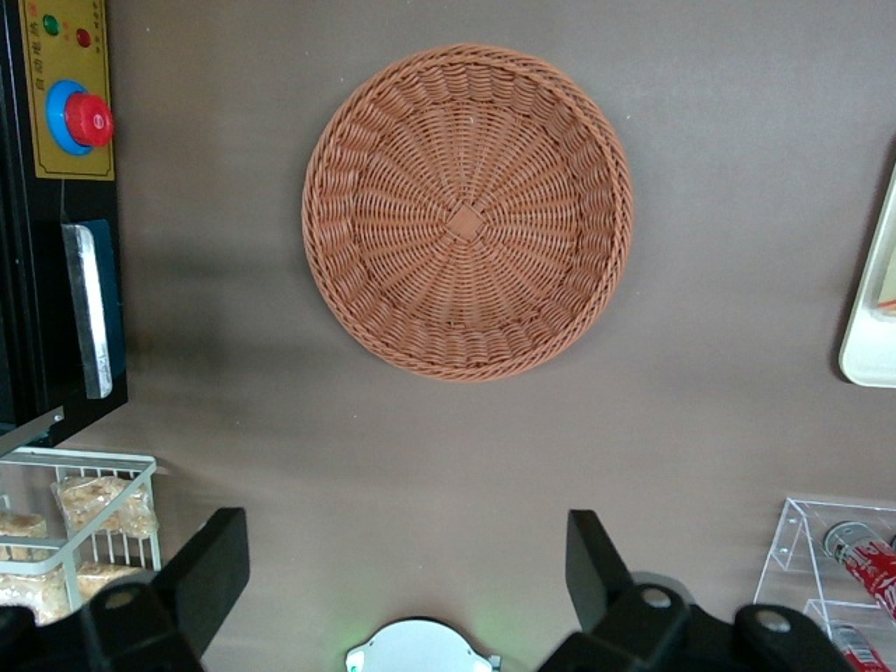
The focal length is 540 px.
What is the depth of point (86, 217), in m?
0.477
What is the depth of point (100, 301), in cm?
45.6
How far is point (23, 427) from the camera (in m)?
0.430
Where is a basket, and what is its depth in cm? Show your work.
Pixel: (468, 196)
Edges: (466, 45), (466, 380)
Span in the image = 380 - 45 = 335 px
Real span ≈ 29.0 cm
Depth = focal length * real span / span in the image = 540 * 29.0 / 335 = 46.7 cm
